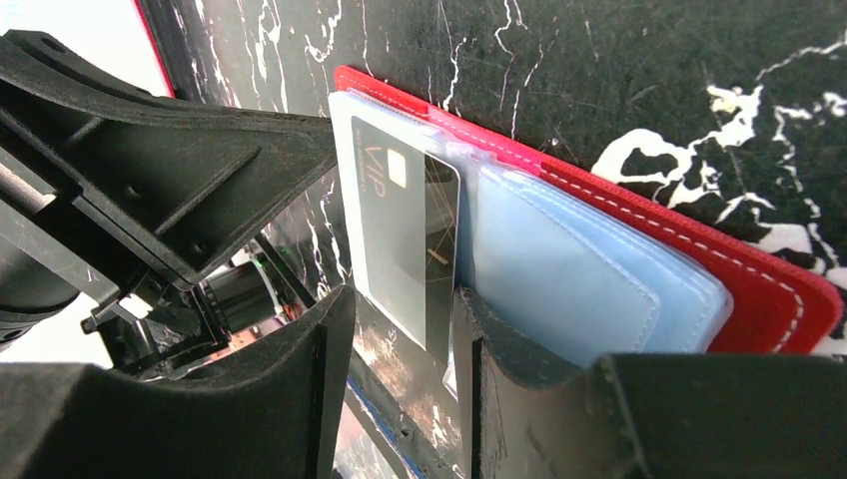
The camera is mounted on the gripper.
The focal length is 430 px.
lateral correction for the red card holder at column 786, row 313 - Right: 6.7 centimeters.
